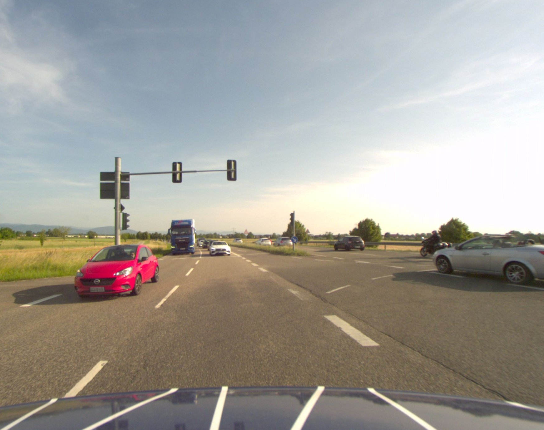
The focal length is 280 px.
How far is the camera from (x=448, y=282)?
33.3 ft

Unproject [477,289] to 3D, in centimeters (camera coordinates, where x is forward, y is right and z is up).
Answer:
(891, 567, -215)

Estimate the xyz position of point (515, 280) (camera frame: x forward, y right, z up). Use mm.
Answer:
(8969, 6618, -1890)

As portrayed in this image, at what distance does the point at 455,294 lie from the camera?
806cm

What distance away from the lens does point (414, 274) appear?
12064 mm

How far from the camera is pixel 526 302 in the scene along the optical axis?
7325 mm

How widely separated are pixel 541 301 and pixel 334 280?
5.05m

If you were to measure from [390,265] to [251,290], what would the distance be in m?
9.42

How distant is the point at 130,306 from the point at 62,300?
8.85 ft

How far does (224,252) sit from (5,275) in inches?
639

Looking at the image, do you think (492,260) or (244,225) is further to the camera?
(244,225)

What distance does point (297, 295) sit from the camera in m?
8.14

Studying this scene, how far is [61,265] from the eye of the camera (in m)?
14.4

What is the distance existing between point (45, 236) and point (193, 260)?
175 ft

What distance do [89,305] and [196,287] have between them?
3.54 metres

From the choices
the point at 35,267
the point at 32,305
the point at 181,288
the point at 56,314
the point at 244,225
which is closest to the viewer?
the point at 56,314

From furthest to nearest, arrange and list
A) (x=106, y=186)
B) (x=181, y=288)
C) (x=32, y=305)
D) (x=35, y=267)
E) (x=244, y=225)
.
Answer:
(x=244, y=225) → (x=106, y=186) → (x=35, y=267) → (x=181, y=288) → (x=32, y=305)

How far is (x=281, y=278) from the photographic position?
11552 millimetres

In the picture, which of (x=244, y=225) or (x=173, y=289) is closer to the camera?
(x=173, y=289)

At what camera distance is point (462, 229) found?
145 feet

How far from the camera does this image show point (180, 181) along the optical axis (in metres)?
18.6

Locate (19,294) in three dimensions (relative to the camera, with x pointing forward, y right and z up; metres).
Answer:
(8.26, -8.65, -2.68)

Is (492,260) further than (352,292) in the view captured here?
Yes
